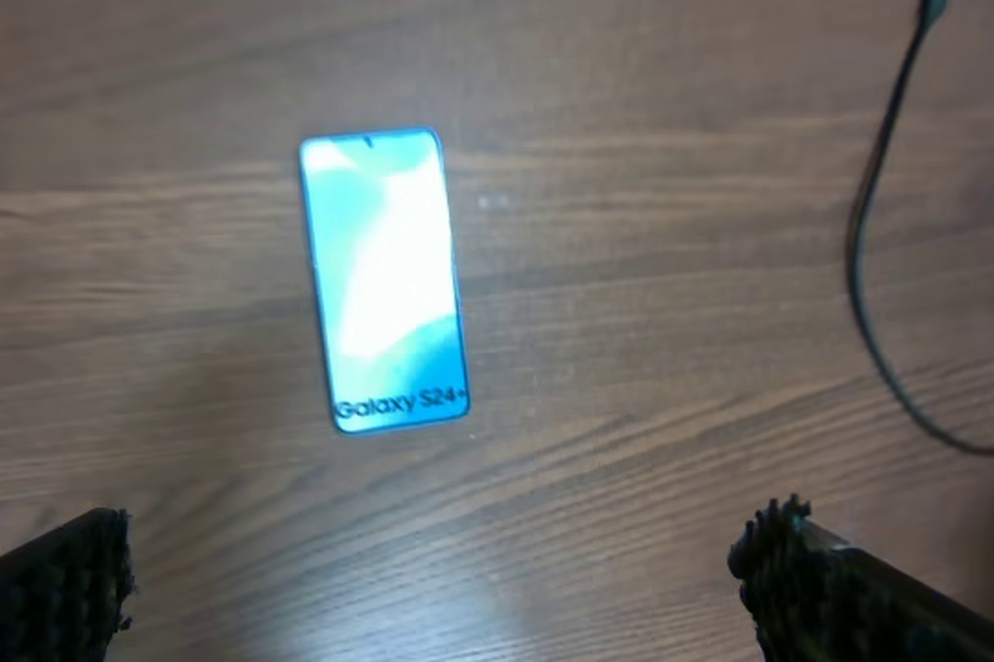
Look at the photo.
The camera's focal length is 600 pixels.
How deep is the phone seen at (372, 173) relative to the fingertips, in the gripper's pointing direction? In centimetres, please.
25.4

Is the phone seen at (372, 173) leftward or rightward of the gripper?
left

